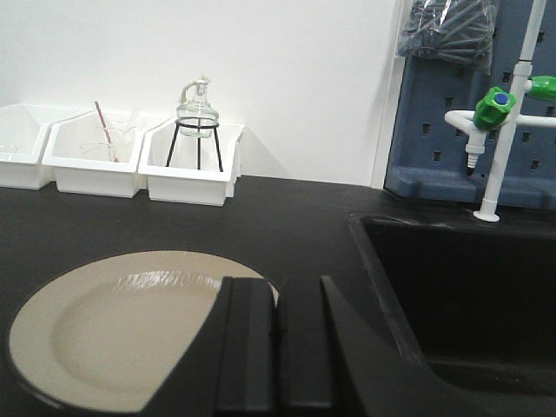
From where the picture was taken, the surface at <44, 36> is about 87 cm away.
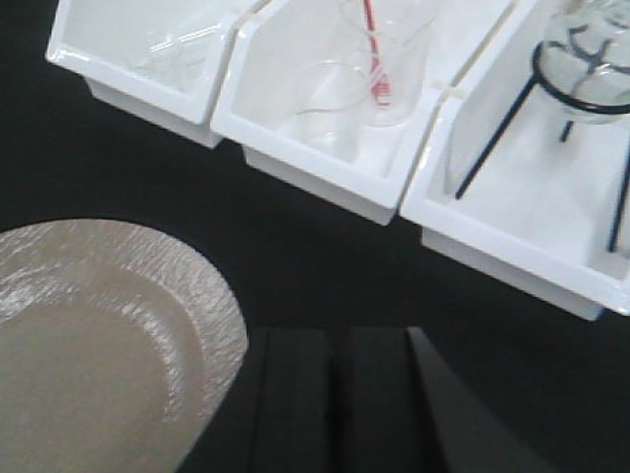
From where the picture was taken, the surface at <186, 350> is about 38 cm away.
